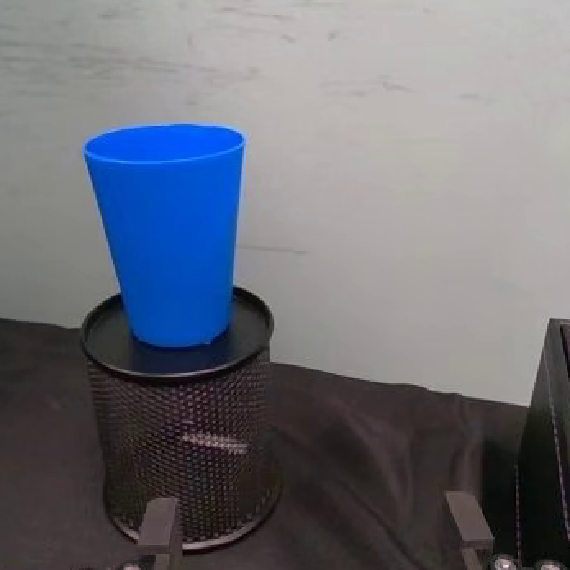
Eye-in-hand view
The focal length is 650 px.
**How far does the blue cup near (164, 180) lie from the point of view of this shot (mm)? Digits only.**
220

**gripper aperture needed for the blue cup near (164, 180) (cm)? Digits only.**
4.8

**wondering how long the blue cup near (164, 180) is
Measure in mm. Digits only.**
94

